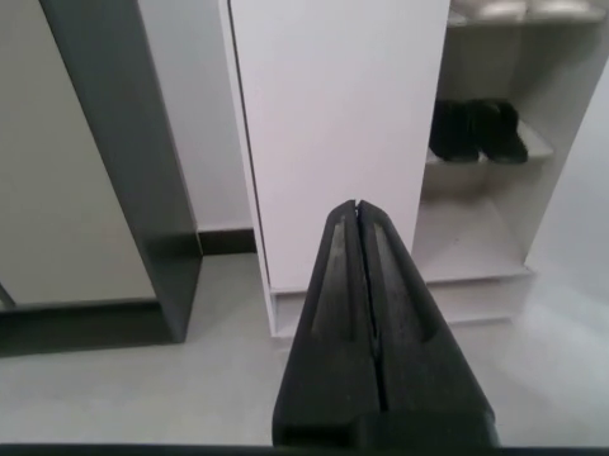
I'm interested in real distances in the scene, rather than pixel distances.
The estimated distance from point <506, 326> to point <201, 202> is 66.7 centimeters.
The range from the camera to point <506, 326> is 78.0 centimeters.
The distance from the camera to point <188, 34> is 68.6 centimeters.
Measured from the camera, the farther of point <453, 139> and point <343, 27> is point <453, 139>.
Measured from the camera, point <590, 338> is 75.2 centimeters away.
